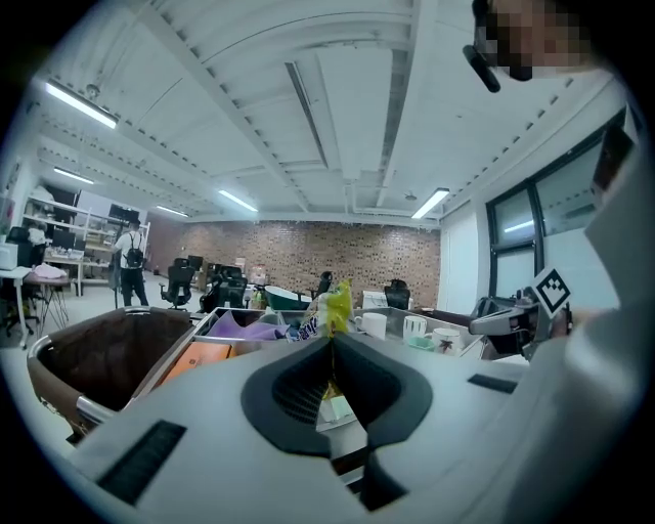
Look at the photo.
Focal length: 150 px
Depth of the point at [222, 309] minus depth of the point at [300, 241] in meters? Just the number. -3.40
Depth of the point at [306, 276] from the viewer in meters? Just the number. 3.74
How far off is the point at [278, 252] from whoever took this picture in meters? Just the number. 3.87
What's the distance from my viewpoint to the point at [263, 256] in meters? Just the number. 3.91
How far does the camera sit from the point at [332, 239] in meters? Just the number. 3.73
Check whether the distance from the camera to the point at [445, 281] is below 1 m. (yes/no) no
